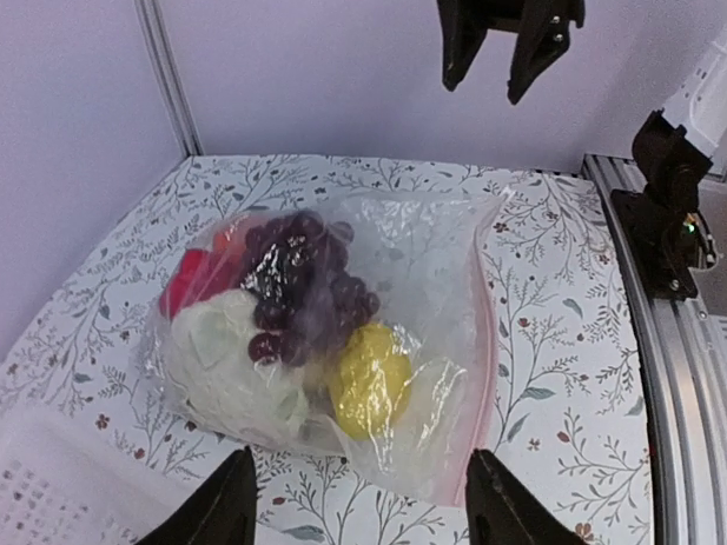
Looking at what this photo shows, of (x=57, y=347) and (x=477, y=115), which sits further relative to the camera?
(x=477, y=115)

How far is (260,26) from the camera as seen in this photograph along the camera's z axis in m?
0.55

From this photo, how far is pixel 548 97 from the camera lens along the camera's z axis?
0.53 metres

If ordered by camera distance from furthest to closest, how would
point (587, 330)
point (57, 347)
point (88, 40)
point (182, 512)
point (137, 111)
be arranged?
point (137, 111)
point (88, 40)
point (57, 347)
point (587, 330)
point (182, 512)

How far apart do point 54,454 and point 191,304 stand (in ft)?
0.75

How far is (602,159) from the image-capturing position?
0.56 meters

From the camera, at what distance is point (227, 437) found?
29.8cm

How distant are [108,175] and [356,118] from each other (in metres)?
0.42

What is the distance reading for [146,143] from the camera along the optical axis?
62.2 cm

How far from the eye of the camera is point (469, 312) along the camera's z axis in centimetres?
36.7

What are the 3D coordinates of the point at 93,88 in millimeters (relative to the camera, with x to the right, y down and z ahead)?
(-419, -284, 482)

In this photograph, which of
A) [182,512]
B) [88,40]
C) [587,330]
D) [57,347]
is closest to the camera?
[182,512]

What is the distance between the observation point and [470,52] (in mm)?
255

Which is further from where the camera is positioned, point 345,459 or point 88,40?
point 88,40

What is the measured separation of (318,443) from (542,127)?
0.55 m

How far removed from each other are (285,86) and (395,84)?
0.18 meters

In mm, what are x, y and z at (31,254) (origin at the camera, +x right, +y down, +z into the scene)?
(-458, -23, 423)

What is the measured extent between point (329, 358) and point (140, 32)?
2.183 ft

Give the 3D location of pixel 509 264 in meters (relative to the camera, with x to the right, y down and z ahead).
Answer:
(0.156, -0.009, 0.411)

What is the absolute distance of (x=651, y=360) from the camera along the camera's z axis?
302 millimetres

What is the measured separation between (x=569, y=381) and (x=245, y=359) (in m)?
0.26

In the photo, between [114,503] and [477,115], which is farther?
[477,115]

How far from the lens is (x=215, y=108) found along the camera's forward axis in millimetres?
669
